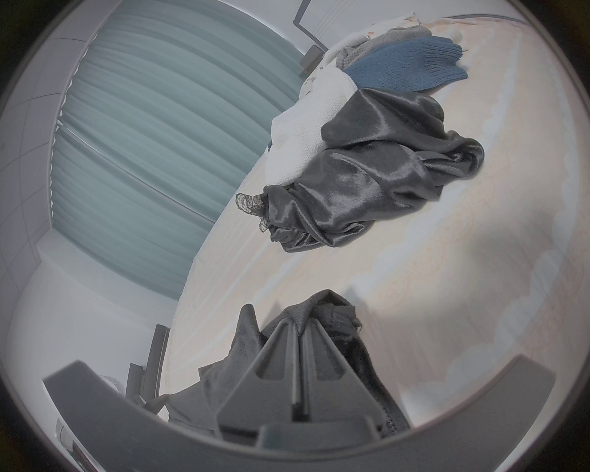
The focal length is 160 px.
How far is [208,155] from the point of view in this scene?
1.16 m

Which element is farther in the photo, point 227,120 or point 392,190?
point 227,120

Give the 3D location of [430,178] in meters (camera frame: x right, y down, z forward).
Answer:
(0.083, -0.035, 0.075)

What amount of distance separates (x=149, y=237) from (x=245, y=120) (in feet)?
5.08

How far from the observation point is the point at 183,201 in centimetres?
129.9

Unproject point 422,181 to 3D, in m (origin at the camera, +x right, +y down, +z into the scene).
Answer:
(0.077, -0.033, 0.077)

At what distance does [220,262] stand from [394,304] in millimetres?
464

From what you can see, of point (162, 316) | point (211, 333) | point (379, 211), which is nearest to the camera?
point (379, 211)

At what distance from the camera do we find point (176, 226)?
1.40 m

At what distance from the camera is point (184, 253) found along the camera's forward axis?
5.265 feet

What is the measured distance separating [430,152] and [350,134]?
58 millimetres

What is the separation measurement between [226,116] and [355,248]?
145.0cm

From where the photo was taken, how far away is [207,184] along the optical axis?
1.29 metres

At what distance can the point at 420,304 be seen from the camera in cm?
7.0

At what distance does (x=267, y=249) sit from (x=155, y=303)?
2.60 metres

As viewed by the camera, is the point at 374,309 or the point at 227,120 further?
the point at 227,120

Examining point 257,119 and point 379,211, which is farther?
point 257,119

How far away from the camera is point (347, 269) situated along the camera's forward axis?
0.12m

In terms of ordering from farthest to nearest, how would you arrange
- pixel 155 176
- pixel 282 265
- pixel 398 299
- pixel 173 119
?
1. pixel 155 176
2. pixel 173 119
3. pixel 282 265
4. pixel 398 299

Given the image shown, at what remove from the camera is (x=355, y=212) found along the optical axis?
0.11 meters

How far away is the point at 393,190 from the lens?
0.09m

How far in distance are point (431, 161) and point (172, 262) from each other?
223.9 centimetres

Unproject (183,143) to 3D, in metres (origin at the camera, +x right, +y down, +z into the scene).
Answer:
(-0.915, -0.768, 1.030)
